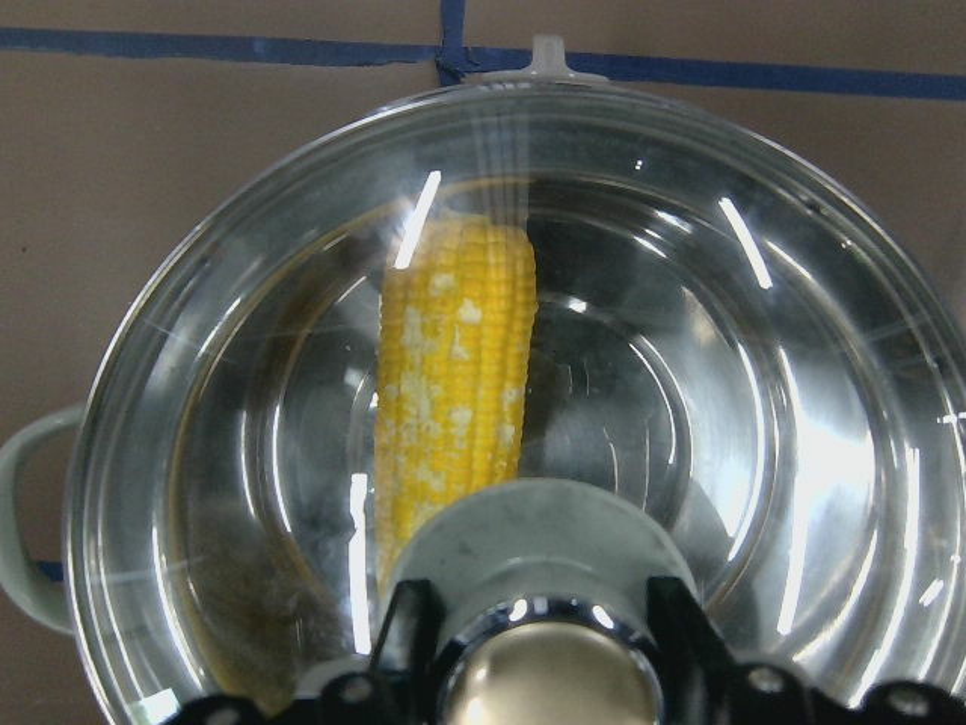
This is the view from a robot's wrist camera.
How far must the fingertips go to be at the corn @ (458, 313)? Roughly 3.6 inches.
